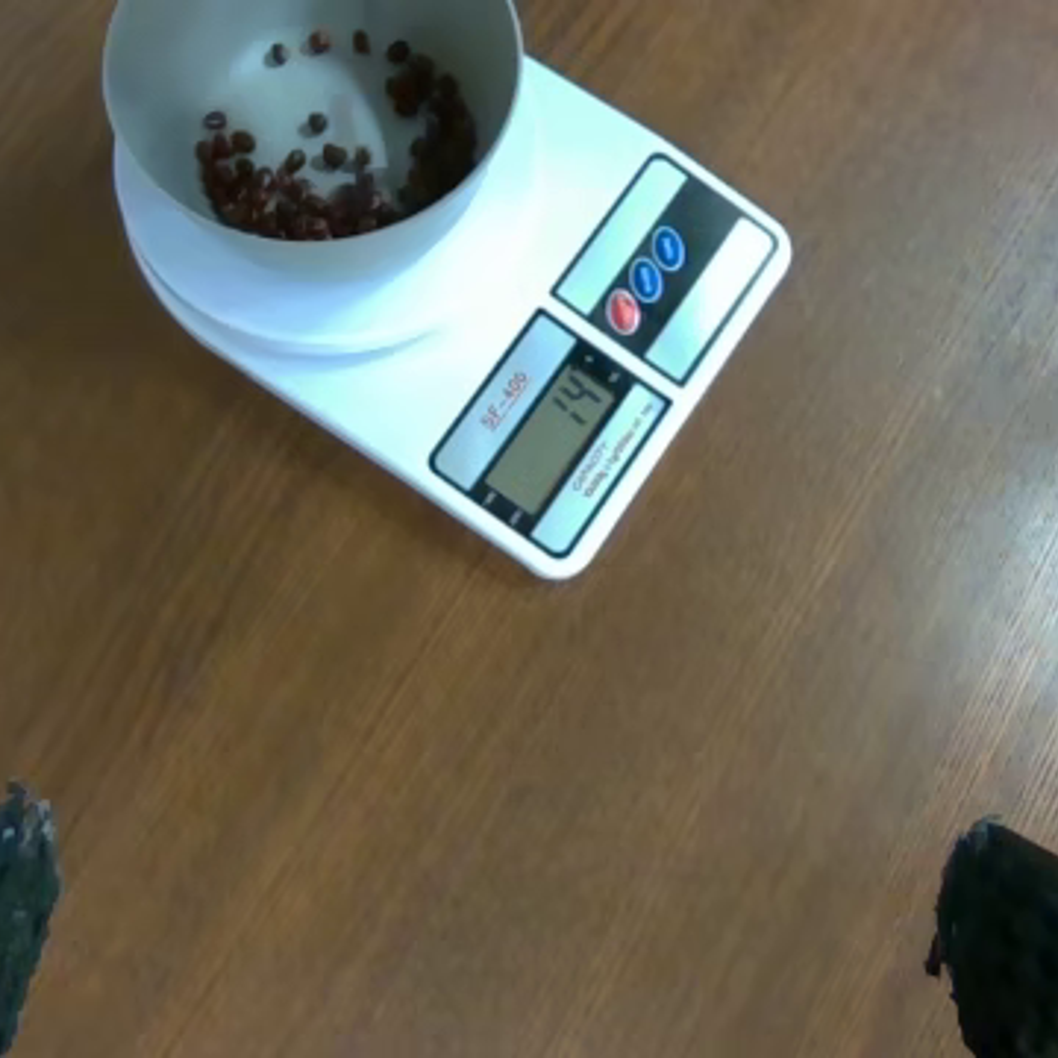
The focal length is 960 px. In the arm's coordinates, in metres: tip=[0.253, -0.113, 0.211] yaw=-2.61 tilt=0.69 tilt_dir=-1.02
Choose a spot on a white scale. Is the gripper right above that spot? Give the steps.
White scale: pixel (548, 339)
Where the gripper would land: (519, 790)
Error right in the picture ≈ 0.009 m
Error up in the picture ≈ 0.148 m
Picture right, in the arm's axes = (cos(yaw), sin(yaw)) = (cos(-2.61), sin(-2.61)) = (-0.862, -0.507)
Picture up, in the arm's axes = (-sin(yaw), cos(yaw)) = (0.507, -0.862)
Move = error right × picture right + error up × picture up = 0.009 × (-0.862, -0.507) + 0.148 × (0.507, -0.862) = (0.067, -0.132) m
New position = tip + move = (0.253, -0.113) + (0.067, -0.132) = (0.320, -0.245) m
Distance to move = √(0.067² + (-0.132)²) = 0.148 m
Lined up (within 0.02 m)? 0.148 ≥ 0.02, so no
